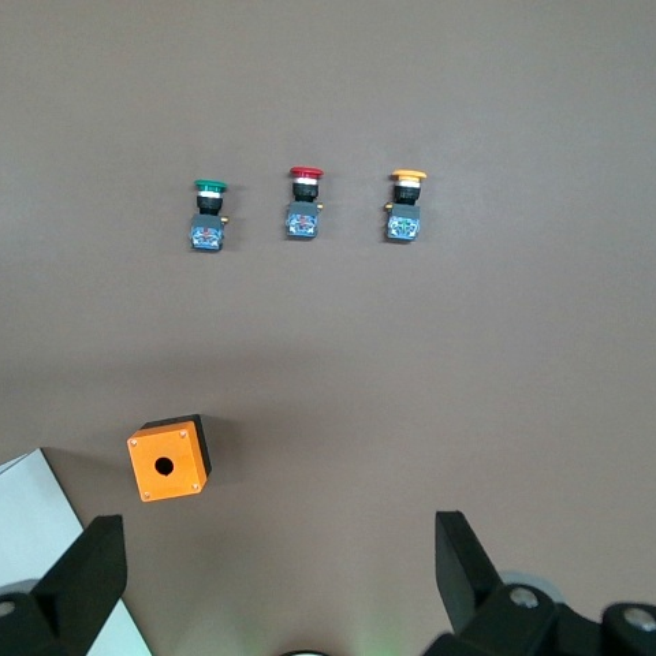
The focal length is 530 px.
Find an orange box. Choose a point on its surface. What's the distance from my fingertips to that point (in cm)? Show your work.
Where the fingertips would meet: pixel (279, 522), depth ≈ 16.4 cm
Orange box: pixel (167, 450), depth ≈ 60.5 cm
Forward = object depth − fingertip depth = 60.5 − 16.4 = 44.1 cm
Right of the fingertips ≈ -15.8 cm
Down from the fingertips ≈ 7.8 cm
Distance = √(forward² + right² + down²) = √(44.1² + (-15.8)² + 7.8²) = 47.5 cm
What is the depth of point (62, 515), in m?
0.65
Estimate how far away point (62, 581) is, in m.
0.12
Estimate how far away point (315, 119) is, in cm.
61.3
